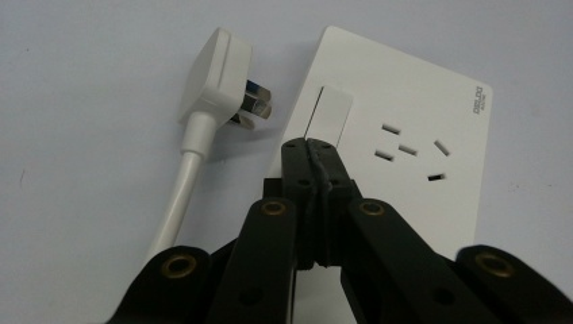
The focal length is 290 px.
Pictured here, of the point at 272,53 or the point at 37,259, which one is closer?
the point at 37,259

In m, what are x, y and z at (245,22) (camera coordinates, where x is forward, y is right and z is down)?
(0.162, -0.023, -0.078)

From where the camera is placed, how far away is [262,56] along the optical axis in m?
0.16

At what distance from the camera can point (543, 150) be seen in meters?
0.16

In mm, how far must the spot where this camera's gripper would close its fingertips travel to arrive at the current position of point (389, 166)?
33

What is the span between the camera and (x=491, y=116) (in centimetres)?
16.2

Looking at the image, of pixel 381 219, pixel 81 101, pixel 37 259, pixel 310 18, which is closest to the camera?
pixel 381 219

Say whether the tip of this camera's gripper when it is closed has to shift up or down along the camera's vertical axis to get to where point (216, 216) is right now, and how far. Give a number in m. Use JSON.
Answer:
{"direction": "down", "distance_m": 0.022}

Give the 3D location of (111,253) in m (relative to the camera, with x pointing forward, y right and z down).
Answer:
(0.120, -0.072, 0.038)

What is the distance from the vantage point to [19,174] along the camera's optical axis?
125 mm

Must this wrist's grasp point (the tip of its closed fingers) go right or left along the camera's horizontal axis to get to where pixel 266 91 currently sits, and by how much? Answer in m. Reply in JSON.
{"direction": "left", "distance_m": 0.019}

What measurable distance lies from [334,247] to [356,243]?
11 mm

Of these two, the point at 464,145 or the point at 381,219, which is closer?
the point at 381,219

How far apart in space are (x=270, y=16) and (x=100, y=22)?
8.9 cm

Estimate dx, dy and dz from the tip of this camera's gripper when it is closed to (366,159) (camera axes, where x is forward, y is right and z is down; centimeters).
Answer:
(0.7, 2.3, -0.3)

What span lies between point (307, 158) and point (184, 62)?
0.10 m

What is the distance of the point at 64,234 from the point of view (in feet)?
0.40

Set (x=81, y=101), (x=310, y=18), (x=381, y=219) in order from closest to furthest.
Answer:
(x=381, y=219), (x=81, y=101), (x=310, y=18)

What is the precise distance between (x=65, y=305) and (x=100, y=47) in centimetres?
11.9

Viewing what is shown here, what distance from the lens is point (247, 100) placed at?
0.13 meters

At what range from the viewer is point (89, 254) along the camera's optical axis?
0.391 ft

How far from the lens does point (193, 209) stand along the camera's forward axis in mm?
129

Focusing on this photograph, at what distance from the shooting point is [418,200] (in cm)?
11.6

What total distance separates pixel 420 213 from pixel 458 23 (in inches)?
5.37

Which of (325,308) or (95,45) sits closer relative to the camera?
(325,308)

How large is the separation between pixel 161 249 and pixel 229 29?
11.9 cm

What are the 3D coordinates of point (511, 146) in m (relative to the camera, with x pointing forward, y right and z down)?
(0.158, 0.122, -0.009)
